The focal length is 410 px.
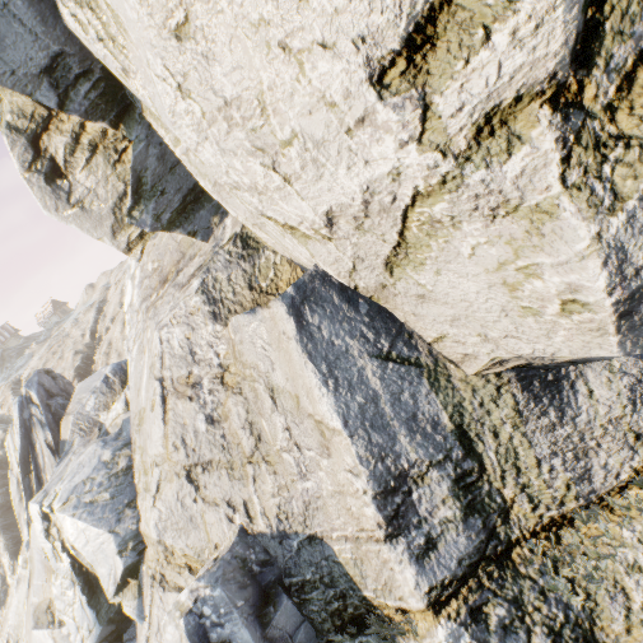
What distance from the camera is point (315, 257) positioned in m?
6.72

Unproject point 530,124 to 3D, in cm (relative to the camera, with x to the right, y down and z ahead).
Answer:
(161, -150, 314)

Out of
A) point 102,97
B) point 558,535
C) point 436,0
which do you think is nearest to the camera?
point 436,0

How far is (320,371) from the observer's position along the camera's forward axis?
648 centimetres

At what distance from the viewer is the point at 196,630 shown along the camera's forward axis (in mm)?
6700

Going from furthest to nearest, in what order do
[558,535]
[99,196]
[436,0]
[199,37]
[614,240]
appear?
[99,196] → [558,535] → [199,37] → [614,240] → [436,0]

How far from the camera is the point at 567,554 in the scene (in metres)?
5.13

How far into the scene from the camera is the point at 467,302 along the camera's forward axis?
16.1 feet

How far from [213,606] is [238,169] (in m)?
7.08

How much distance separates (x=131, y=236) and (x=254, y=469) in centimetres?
822

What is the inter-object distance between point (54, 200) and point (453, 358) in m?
11.7

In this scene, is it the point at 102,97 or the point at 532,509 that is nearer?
the point at 532,509

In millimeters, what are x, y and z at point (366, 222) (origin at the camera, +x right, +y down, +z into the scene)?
(564, -1210, 5111)

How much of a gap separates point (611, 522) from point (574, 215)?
14.0 ft

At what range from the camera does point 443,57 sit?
126 inches

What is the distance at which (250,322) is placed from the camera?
781cm

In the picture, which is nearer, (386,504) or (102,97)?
(386,504)

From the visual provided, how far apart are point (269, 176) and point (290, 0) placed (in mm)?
2127

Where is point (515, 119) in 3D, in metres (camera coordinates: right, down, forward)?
(1.51, -1.56, 3.18)

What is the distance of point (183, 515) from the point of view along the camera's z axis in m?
9.19

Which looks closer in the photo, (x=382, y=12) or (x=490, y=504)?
(x=382, y=12)

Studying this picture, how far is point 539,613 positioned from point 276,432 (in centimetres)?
490

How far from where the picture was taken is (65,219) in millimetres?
12339
